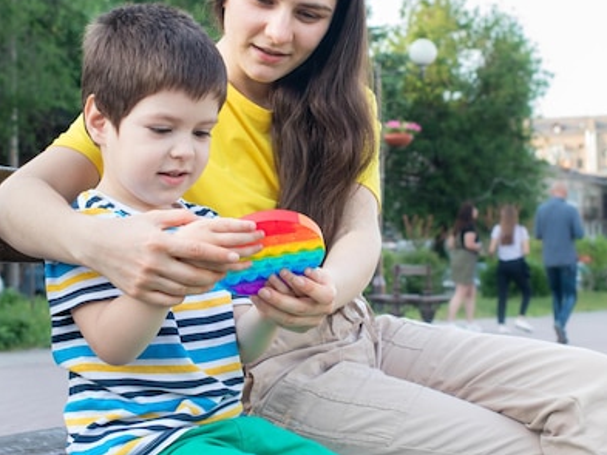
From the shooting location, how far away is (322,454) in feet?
6.78

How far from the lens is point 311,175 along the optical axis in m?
2.51

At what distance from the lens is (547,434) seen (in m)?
2.21

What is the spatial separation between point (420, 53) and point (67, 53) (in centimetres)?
1169

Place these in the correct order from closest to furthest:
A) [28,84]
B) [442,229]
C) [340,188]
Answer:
1. [340,188]
2. [28,84]
3. [442,229]

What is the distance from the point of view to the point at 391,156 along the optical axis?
4148 centimetres

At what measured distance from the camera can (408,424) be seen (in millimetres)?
2204

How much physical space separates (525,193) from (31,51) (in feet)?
78.9

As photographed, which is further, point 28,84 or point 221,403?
point 28,84

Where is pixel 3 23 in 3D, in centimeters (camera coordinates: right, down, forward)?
(-573, -390, 2264)

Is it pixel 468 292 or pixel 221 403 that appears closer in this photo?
pixel 221 403

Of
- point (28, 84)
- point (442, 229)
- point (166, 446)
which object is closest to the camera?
point (166, 446)

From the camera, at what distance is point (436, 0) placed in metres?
45.8

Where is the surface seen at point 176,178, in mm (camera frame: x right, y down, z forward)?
(-213, -84, 1993)

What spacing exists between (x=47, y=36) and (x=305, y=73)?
22.9 meters

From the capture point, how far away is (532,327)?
53.3 feet

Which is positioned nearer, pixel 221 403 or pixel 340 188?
pixel 221 403

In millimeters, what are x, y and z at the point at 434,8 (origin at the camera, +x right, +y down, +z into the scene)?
(5128, -8572, 45629)

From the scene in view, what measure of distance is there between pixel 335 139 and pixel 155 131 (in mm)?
662

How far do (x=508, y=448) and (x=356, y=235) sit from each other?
1.75ft

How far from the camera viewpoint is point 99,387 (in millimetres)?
1942

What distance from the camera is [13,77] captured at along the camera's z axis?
2308 cm

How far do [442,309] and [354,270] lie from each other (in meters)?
19.5
